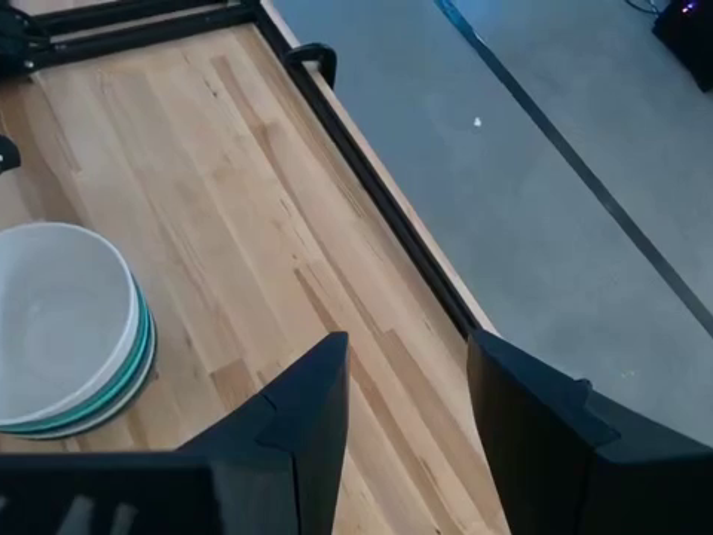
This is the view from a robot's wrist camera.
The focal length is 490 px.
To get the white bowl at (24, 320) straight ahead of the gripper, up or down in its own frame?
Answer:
down
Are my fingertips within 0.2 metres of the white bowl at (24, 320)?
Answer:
nope
